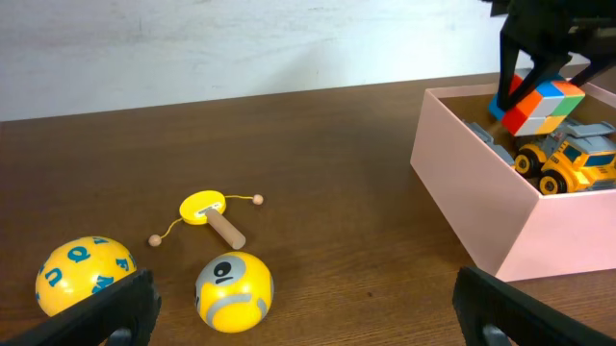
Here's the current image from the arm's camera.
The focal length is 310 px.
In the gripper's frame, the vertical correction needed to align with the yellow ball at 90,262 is 8.4 centimetres down.
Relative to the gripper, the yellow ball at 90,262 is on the left.
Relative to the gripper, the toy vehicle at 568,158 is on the right.
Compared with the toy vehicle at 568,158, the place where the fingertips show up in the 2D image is lower.
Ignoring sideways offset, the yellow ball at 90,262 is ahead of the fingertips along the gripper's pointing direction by 10.1 centimetres.
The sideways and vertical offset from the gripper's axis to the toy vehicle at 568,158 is 27.1 centimetres right and 5.5 centimetres down.
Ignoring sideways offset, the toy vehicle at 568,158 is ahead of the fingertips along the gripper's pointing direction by 22.8 centimetres.
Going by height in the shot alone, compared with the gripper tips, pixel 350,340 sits lower.
